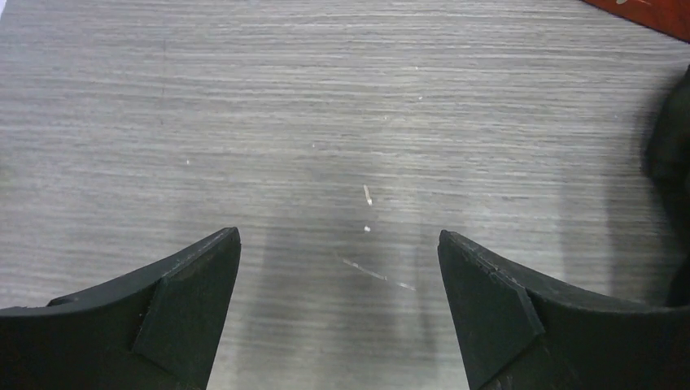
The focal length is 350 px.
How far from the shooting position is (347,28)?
212 millimetres

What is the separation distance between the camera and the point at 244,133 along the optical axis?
7.81 inches

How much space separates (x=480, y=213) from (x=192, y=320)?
0.139m

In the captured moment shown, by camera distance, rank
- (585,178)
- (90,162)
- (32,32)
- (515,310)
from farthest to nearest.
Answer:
(32,32), (90,162), (585,178), (515,310)

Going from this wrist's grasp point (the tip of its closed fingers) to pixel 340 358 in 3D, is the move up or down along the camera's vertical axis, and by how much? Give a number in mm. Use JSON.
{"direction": "down", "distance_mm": 58}

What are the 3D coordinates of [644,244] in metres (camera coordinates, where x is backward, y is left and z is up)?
(-0.169, -0.145, -0.023)

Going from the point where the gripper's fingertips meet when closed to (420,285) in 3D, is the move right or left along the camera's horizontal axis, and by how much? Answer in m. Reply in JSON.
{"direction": "right", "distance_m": 0.040}

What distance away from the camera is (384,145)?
0.626ft

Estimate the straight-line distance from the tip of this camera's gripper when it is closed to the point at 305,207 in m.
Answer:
0.041

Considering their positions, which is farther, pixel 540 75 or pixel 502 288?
pixel 540 75

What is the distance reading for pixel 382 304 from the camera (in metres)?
0.170

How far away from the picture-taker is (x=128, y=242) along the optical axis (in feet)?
0.611

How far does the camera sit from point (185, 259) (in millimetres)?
107

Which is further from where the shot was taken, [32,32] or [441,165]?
[32,32]

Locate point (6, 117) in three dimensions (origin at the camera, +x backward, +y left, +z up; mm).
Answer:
(-212, 206, 48)

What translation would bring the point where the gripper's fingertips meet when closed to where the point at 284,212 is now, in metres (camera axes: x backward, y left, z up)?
(-0.036, 0.029, 0.010)

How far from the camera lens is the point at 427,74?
200 millimetres

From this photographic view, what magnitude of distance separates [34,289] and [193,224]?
8.9 centimetres

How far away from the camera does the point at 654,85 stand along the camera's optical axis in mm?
190

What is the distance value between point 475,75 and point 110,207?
21.7 cm

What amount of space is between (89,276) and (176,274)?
12.6cm

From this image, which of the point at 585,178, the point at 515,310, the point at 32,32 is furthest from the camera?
the point at 32,32

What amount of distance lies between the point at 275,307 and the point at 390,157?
97mm

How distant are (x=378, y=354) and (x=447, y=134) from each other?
4.63 inches

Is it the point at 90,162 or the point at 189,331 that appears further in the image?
the point at 90,162

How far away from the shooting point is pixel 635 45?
197 mm

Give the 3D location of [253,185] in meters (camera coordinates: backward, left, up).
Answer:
(-0.190, 0.050, 0.006)
